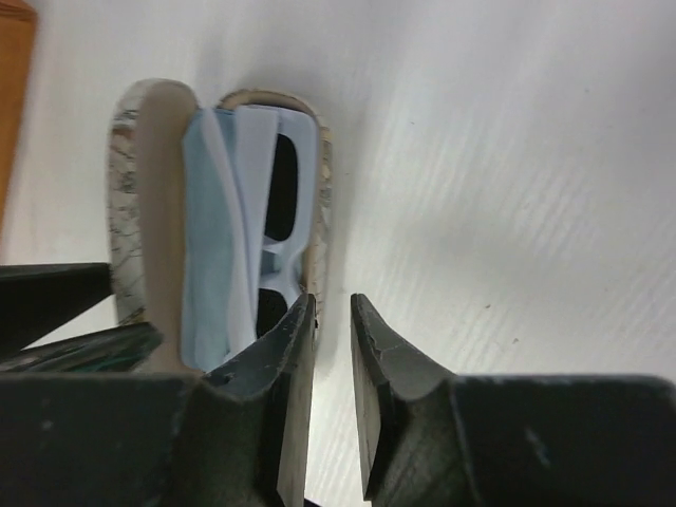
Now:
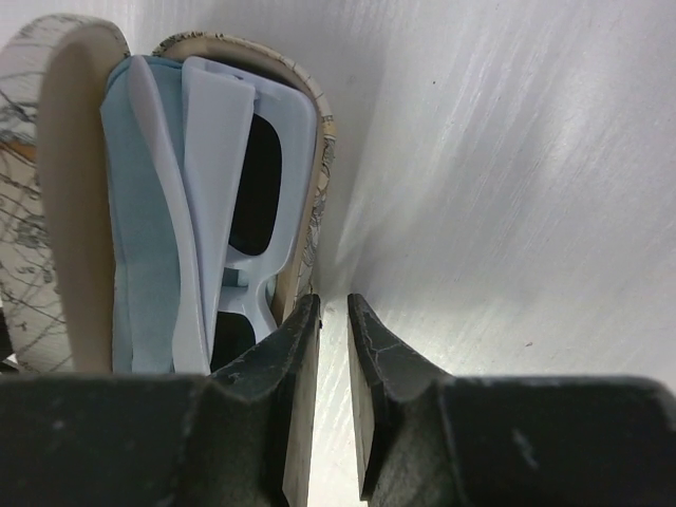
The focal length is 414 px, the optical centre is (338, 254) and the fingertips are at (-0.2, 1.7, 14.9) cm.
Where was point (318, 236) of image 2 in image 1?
[328, 216]
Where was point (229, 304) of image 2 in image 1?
[267, 282]
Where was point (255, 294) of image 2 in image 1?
[286, 271]
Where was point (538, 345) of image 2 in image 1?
[494, 308]
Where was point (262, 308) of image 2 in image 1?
[292, 283]
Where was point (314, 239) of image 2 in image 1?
[325, 218]
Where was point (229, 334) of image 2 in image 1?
[268, 306]
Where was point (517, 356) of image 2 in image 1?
[479, 318]
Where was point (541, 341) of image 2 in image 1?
[495, 304]
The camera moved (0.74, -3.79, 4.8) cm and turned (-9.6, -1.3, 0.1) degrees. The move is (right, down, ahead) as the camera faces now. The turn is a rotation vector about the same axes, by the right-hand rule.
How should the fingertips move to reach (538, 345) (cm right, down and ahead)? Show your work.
Match in image 1: (494, 308)
Lens distortion: small
Without the rotation = (494, 308) rotated by (9.6, 1.3, -0.1) degrees = (504, 238)
Disparity in y = 238 - 345 = -107 px
Pixels from centre = 238 - 254 = -16 px
Depth = (focal length * move down - pixels from centre * move ahead) / disparity = (414 * (-3.79) - (-16) * 4.8) / (-107) = (-1569.06 - (-76.8)) / (-107) = -1492.26 / (-107) = 13.9 cm
Right of the camera = (x - centre x) * depth / focal length = (538 - 338) * 13.9 / 414 = 6.7 cm
Down from the camera = (y - centre y) * depth / focal length = (345 - 254) * 13.9 / 414 = 3.1 cm
From the fingertips = (right, down, depth) - fingertips = (6.7, 3.1, 13.9) - (-0.2, 1.7, 14.9) = (6.9, 1.4, -1.0) cm
Is that point where the fingertips would close? no
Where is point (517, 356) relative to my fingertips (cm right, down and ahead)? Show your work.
Match in image 1: (479, 318)
Lens distortion: small
Without the rotation = (479, 318) rotated by (9.6, 1.3, -0.1) degrees = (488, 248)
Disparity in y = 248 - 356 = -108 px
Pixels from centre = 248 - 254 = -6 px
Depth = (focal length * move down - pixels from centre * move ahead) / disparity = (414 * (-3.79) - (-6) * 4.8) / (-108) = (-1569.06 - (-28.8)) / (-108) = -1540.26 / (-108) = 14.3 cm
Right of the camera = (x - centre x) * depth / focal length = (517 - 338) * 14.3 / 414 = 6.2 cm
Down from the camera = (y - centre y) * depth / focal length = (356 - 254) * 14.3 / 414 = 3.5 cm
From the fingertips = (right, down, depth) - fingertips = (6.2, 3.5, 14.3) - (-0.2, 1.7, 14.9) = (6.4, 1.8, -0.6) cm
Is that point where the fingertips would close? no
